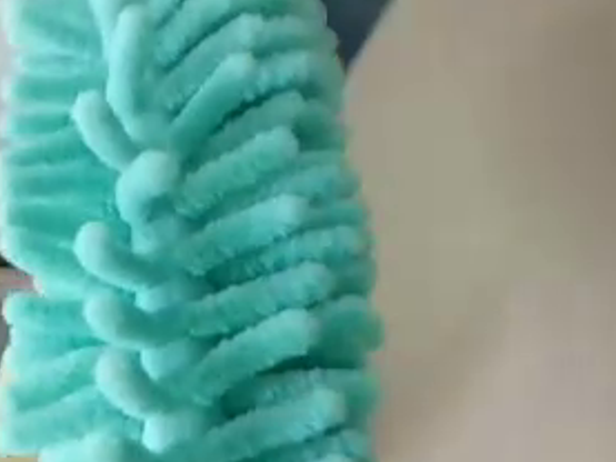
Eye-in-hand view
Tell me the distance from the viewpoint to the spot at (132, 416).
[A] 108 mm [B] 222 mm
[A]

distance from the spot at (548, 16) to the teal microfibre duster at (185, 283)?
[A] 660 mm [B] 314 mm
[B]

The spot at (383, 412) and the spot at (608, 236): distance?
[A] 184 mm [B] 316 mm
[A]

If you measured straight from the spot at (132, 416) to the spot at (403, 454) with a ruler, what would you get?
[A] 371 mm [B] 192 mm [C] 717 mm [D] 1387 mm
[A]

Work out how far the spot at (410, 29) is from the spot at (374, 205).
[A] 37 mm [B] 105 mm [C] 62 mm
[B]

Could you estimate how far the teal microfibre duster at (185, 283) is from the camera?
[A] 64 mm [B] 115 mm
[B]

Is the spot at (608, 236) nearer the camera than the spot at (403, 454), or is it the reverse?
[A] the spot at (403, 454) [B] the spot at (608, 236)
[B]

